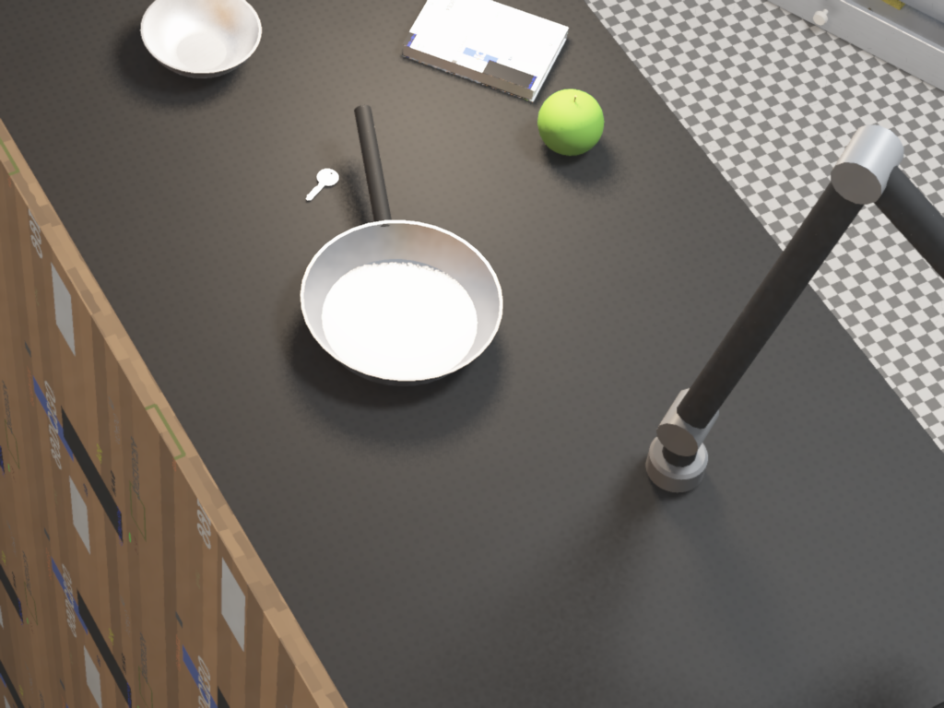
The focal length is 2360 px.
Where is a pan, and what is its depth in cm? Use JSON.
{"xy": [399, 291], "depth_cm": 286.2}
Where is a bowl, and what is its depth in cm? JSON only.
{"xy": [201, 35], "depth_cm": 308.5}
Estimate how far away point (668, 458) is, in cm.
270.3
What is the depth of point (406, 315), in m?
2.841
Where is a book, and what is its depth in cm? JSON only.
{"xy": [486, 44], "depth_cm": 309.6}
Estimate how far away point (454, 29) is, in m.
3.107
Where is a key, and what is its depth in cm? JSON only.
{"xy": [324, 181], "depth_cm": 295.6}
